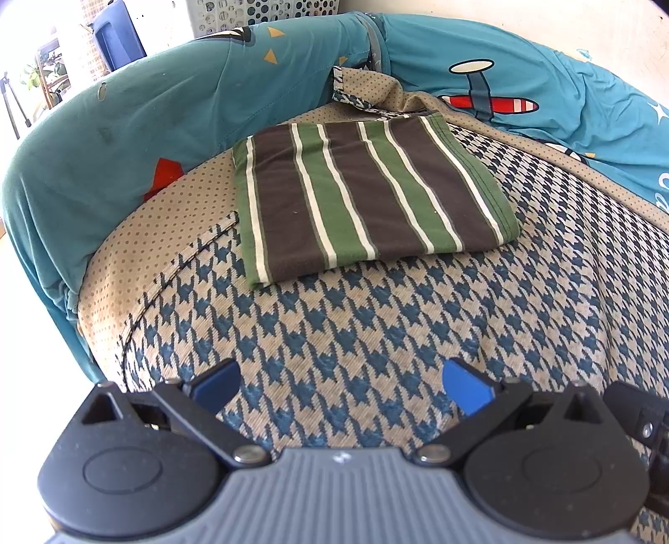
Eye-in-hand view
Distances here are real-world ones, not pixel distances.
Operator: Distance, pixel (510, 141) to pixel (409, 155)?
Robot: 20.5 centimetres
Operator: Depth of pixel (244, 480) from the viewer?
Robot: 5.0 centimetres
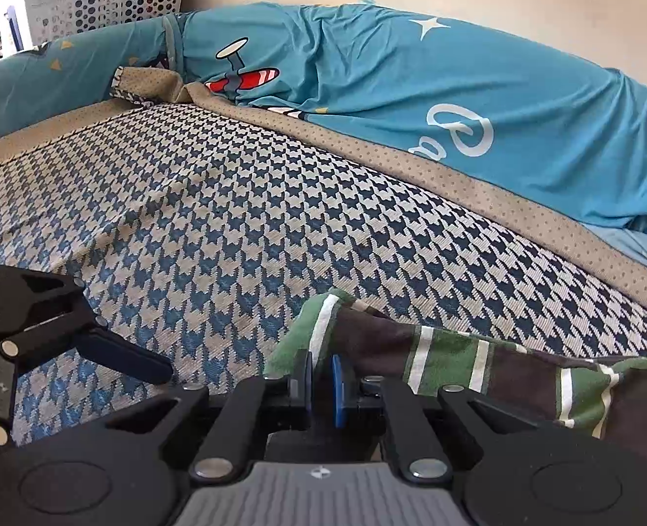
Operator: Distance, pixel (164, 343) to pixel (512, 104)?
Robot: 34.8 centimetres
Operator: Depth of pixel (183, 396) from the viewer?
Robot: 8.8 centimetres
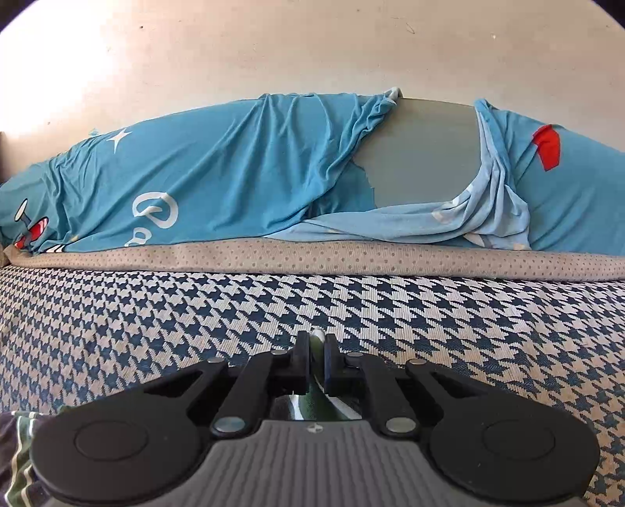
Operator: Distance, pixel (490, 142) to pixel (528, 246)?
Robot: 12.0 centimetres
Operator: Depth of pixel (496, 85) from the viewer?
Robot: 26.2 centimetres
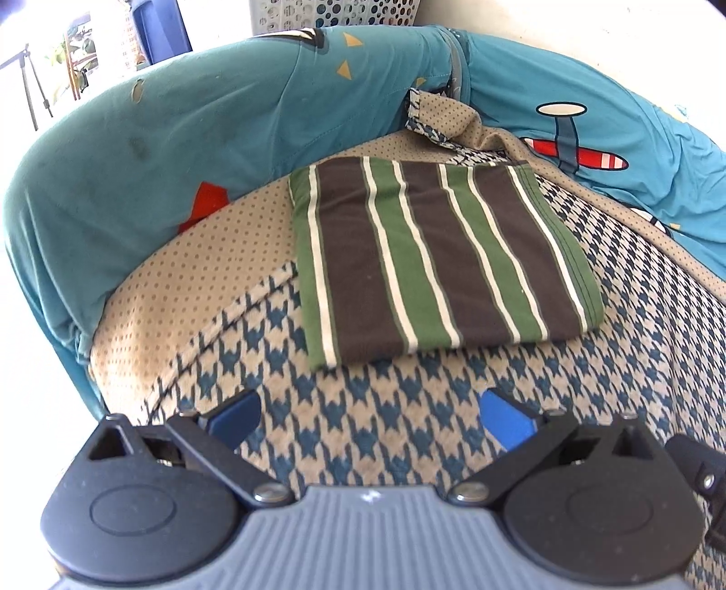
Operator: Distance, pixel (468, 65) to pixel (307, 300)?
Robot: 44.6 centimetres
Operator: Depth of pixel (572, 152) from the viewer?
Robot: 37.6 centimetres
